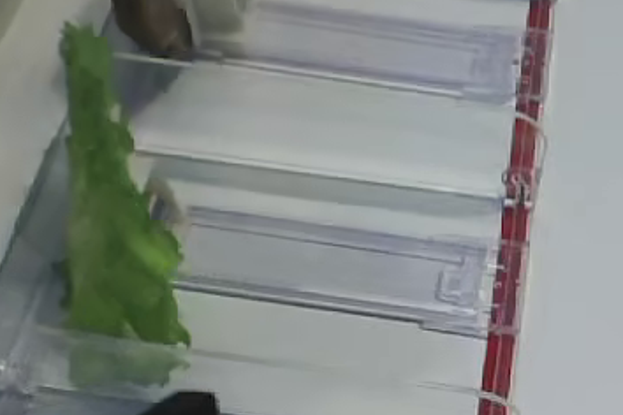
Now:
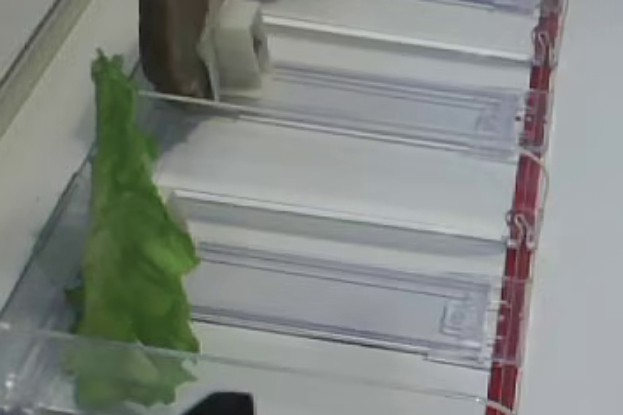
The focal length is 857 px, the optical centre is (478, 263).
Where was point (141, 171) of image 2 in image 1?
[118, 165]
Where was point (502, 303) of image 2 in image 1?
[499, 268]
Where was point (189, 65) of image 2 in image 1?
[166, 17]
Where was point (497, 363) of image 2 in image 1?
[493, 332]
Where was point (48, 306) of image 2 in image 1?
[36, 277]
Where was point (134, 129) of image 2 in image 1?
[109, 116]
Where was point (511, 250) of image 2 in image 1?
[508, 210]
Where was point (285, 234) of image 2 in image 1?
[276, 195]
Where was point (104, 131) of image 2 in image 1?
[78, 116]
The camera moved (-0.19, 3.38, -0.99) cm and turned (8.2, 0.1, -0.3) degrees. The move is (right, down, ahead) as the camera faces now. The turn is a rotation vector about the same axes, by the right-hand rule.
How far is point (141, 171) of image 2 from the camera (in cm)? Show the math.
Same point in image 1: (118, 165)
Lens distortion: small
With the camera's turn undone = (118, 165) rotated by (-8.2, -0.1, 0.3) degrees = (119, 286)
Disparity in y = 286 - 171 = 115 px
Pixels from centre = 286 - 263 = 23 px
Depth = (focal length * move down - pixels from centre * move ahead) / disparity = (857 * 3.38 - 23 * (-0.99)) / 115 = (2896.66 - (-22.77)) / 115 = 2919.43 / 115 = 25.4 cm
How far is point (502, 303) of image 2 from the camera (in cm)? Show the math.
Same point in image 1: (499, 268)
Lens distortion: small
With the camera's turn undone = (499, 268) rotated by (-8.2, -0.1, 0.3) degrees = (497, 392)
Disparity in y = 392 - 303 = 89 px
Pixels from centre = 392 - 263 = 129 px
Depth = (focal length * move down - pixels from centre * move ahead) / disparity = (857 * 3.38 - 129 * (-0.99)) / 89 = (2896.66 - (-127.71)) / 89 = 3024.37 / 89 = 34.0 cm
